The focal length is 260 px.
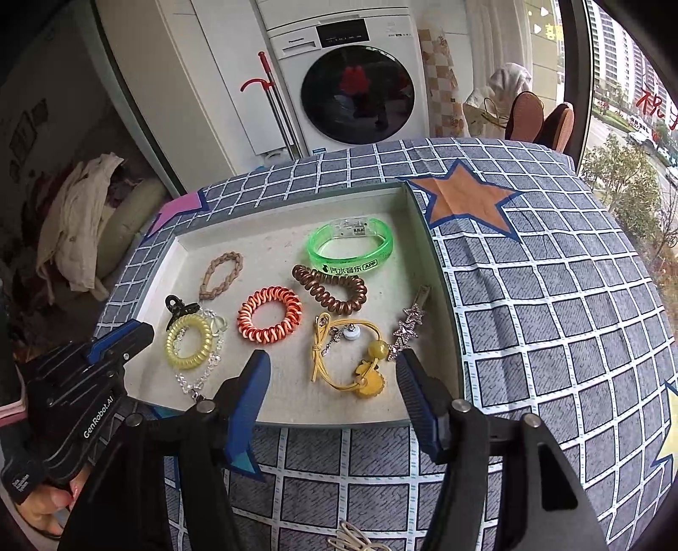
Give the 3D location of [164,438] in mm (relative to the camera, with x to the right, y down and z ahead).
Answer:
(-54, 48, 60)

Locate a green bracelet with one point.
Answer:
(349, 248)

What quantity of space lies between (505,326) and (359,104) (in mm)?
1133

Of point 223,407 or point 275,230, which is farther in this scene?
point 275,230

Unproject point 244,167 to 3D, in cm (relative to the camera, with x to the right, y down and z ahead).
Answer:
(-39.6, -55.3, 104.6)

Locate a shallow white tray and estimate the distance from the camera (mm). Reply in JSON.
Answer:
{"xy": [211, 250], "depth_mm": 295}

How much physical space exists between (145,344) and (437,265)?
23.0 centimetres

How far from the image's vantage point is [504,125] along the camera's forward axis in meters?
0.57

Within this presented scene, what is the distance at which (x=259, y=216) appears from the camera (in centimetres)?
27.1

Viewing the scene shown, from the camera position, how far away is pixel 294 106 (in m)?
0.95

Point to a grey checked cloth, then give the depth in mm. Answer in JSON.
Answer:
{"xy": [551, 296], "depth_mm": 162}

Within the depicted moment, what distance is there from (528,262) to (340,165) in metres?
0.28

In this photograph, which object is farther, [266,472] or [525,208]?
[525,208]

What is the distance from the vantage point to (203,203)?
39.5 cm

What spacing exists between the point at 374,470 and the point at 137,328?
19.7 cm

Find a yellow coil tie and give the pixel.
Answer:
(188, 343)

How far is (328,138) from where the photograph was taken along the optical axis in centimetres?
108.3

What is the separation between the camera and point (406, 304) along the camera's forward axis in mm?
192

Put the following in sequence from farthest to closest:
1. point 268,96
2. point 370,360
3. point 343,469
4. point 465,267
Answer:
point 268,96 > point 465,267 > point 370,360 > point 343,469

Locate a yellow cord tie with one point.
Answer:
[351,360]

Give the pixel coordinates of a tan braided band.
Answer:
[223, 273]

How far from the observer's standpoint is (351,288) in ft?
0.67

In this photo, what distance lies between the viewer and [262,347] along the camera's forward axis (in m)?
0.20
